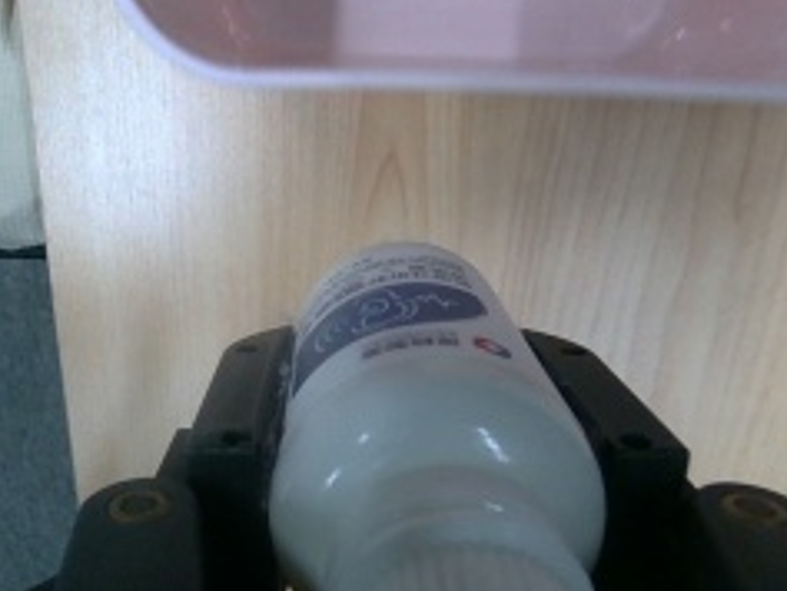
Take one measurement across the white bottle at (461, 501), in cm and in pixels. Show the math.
True span: about 3.3 cm
Opposite edges: (270, 514), (601, 492)
Span in pixels = sqrt((601 - 270)^2 + (514 - 492)^2) = 332 px
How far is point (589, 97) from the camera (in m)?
0.248
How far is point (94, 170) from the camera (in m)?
0.257
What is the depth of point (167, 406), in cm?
29.3
